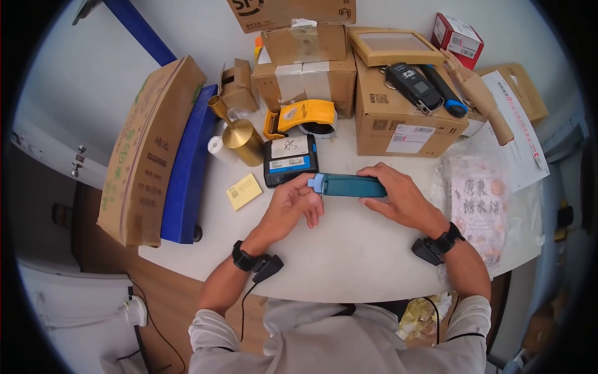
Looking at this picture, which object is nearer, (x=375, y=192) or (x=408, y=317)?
(x=375, y=192)

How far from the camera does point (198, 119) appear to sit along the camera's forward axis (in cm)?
38.6

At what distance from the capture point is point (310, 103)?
1.194ft

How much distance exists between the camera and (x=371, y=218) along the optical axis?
1.193 feet

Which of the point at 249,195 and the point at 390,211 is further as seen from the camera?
the point at 249,195

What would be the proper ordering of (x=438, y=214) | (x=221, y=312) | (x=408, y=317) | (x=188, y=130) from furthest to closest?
(x=408, y=317) > (x=188, y=130) > (x=221, y=312) > (x=438, y=214)

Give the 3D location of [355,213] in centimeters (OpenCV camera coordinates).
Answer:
(10.9, 5.4, 37.2)

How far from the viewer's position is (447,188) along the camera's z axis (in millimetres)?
332

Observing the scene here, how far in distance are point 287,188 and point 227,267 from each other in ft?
0.622

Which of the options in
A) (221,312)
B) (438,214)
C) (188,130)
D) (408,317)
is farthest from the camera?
(408,317)

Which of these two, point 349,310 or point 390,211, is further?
point 349,310

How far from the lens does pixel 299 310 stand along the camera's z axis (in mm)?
435

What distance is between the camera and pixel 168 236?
322 mm

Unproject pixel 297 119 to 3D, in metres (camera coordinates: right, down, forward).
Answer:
(-0.007, -0.133, 0.369)

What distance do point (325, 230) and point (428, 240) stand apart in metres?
0.216

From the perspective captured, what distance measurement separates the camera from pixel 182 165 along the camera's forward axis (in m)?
0.357

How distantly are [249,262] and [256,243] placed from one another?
46 mm

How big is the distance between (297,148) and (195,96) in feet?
1.015

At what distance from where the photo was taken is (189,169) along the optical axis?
13.96 inches

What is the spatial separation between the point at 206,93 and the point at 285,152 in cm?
27.9

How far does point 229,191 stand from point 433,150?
46.2 cm

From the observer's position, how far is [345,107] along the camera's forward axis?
400 millimetres

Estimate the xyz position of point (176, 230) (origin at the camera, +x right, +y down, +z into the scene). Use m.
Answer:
(-0.252, 0.090, 0.322)
